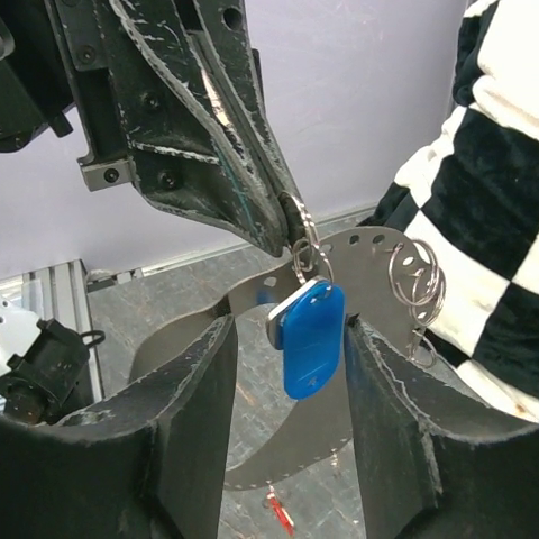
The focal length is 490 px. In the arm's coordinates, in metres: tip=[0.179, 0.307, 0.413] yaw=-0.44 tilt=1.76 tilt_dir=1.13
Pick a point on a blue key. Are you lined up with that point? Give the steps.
Blue key: pixel (312, 338)
Going straight down, the gripper lands at: (293, 425)
Gap right in the picture ≈ 0.007 m
Gap up in the picture ≈ -0.010 m, ignoring height (the point only appears above the landing spot because of the viewpoint)
Picture right, in the arm's axes = (cos(yaw), sin(yaw)) = (cos(-0.44), sin(-0.44)) = (0.905, -0.426)
Picture up, in the arm's axes = (-sin(yaw), cos(yaw)) = (0.426, 0.905)
Move = gap right · picture right + gap up · picture up = 0.007 · (0.905, -0.426) + (-0.010) · (0.426, 0.905) = (0.002, -0.012) m
New position = tip + move = (0.179, 0.307) + (0.002, -0.012) = (0.181, 0.295) m
Distance to move = √(0.002² + (-0.012)²) = 0.012 m
Lined up (within 0.02 m)? 0.012 < 0.02, so yes
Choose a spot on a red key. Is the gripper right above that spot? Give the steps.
Red key: pixel (276, 511)
Going straight down, the gripper lands at: (293, 425)
Gap right in the picture ≈ -0.023 m
Gap up in the picture ≈ 0.115 m, ignoring height (the point only appears below the landing spot because of the viewpoint)
Picture right, in the arm's axes = (cos(yaw), sin(yaw)) = (cos(-0.44), sin(-0.44)) = (0.905, -0.426)
Picture up, in the arm's axes = (-sin(yaw), cos(yaw)) = (0.426, 0.905)
Move = gap right · picture right + gap up · picture up = -0.023 · (0.905, -0.426) + 0.115 · (0.426, 0.905) = (0.028, 0.114) m
New position = tip + move = (0.179, 0.307) + (0.028, 0.114) = (0.207, 0.421) m
Distance to move = √(0.028² + 0.114²) = 0.117 m
Lined up (within 0.02 m)? 0.117 ≥ 0.02, so no
